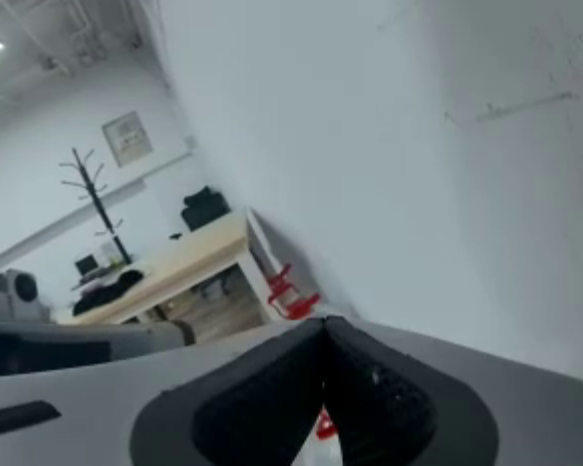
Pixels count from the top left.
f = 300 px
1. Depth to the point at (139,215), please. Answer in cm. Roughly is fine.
Around 322 centimetres.
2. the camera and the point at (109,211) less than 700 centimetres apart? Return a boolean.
true
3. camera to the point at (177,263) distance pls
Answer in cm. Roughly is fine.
112 centimetres, roughly.
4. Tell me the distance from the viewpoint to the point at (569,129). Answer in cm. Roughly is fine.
That's 17 centimetres.
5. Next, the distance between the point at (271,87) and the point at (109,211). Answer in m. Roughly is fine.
It comes to 3.13 metres.
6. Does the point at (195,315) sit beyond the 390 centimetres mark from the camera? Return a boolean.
false
